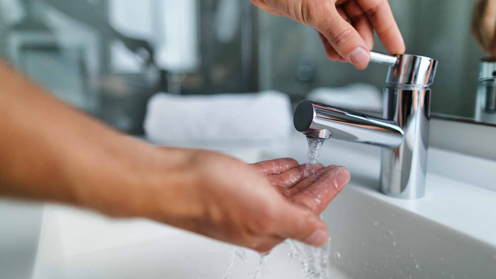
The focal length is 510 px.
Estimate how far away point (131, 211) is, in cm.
37.3
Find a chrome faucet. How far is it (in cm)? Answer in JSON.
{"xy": [387, 129], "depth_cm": 53.2}
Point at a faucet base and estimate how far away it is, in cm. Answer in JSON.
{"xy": [412, 146], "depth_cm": 54.6}
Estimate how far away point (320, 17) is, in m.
0.562
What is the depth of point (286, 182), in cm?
53.0
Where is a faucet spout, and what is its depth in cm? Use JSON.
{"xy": [346, 125], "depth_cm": 51.0}
